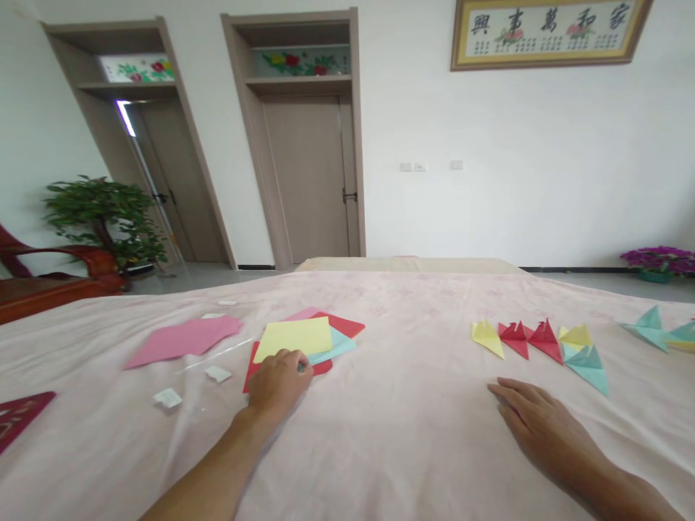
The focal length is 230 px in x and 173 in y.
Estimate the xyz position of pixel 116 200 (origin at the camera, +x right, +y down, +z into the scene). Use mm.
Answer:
(-1682, -593, 1919)

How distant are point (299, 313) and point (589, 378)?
634 millimetres

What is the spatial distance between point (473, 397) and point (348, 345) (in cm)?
25.3

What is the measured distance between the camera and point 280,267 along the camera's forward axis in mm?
2365

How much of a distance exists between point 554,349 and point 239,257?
2511mm

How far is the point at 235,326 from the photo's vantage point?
0.614 meters

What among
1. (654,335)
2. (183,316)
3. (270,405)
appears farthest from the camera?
(183,316)

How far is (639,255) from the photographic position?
1.702m

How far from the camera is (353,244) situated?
2.388m

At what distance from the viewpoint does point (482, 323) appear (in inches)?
18.28

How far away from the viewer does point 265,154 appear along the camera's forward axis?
6.440 ft

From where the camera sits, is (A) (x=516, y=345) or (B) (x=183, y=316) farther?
(B) (x=183, y=316)

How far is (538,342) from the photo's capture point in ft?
1.440

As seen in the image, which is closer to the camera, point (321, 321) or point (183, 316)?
point (321, 321)

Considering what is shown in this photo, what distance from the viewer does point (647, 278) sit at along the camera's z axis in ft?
5.161

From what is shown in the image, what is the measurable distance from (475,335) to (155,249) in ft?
8.637

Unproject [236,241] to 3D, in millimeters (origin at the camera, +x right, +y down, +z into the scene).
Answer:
(-1041, -240, 2332)

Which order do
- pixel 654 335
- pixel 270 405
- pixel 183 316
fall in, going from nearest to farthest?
pixel 270 405 → pixel 654 335 → pixel 183 316

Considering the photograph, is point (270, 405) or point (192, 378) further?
point (192, 378)

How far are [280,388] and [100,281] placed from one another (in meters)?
1.965

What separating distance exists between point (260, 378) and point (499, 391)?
0.370 m

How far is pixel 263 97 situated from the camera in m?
1.789

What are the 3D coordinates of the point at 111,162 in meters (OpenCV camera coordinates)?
(-1.918, -1.084, 2.141)
